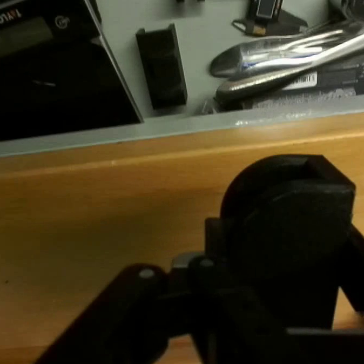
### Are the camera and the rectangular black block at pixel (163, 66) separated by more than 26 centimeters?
Yes.

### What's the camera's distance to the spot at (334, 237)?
14.1 centimeters.

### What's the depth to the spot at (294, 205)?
13.7 centimeters.

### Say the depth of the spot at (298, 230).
14.0 centimeters.

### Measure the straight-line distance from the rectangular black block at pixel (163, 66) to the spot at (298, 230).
30.2 centimeters.

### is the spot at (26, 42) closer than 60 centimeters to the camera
Yes.

